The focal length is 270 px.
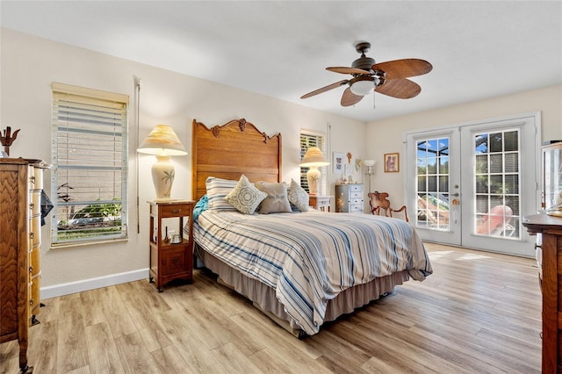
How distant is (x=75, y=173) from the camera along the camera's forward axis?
2.77 meters

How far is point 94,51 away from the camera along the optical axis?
2.84 m

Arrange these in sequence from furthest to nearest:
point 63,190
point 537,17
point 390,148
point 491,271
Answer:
point 390,148 > point 491,271 > point 63,190 > point 537,17

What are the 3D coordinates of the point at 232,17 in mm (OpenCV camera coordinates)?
(-416, -1441, 2297)

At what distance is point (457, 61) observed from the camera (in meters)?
3.03

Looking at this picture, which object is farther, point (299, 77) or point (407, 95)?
point (299, 77)

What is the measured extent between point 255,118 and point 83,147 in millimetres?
2213

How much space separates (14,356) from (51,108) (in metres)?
2.15

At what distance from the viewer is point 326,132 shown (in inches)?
202

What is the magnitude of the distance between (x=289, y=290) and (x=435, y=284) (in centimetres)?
200

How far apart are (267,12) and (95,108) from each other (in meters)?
2.06

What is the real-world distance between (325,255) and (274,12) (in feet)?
6.50

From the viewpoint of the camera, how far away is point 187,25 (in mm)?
2412

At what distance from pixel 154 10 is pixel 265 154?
7.75 feet

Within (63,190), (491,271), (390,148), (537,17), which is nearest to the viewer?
(537,17)

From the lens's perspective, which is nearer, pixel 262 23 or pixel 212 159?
pixel 262 23

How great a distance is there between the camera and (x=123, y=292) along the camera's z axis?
269cm

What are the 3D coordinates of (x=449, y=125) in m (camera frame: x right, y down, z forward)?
(2.97, -1.10, 4.77)

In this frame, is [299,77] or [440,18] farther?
[299,77]

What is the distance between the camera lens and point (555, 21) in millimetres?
2293

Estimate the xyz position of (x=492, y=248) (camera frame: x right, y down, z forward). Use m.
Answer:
(3.40, 0.98, 4.34)

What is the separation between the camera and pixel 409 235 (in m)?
2.59

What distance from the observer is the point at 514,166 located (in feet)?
13.7
